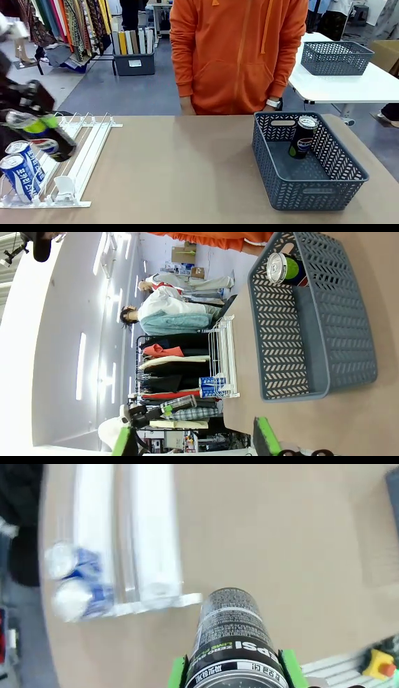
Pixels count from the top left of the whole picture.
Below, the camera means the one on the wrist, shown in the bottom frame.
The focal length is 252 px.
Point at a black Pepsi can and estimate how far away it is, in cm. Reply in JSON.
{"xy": [231, 632], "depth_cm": 13.6}
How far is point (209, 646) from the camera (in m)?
0.128
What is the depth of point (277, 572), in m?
0.464
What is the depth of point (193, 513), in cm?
43.7
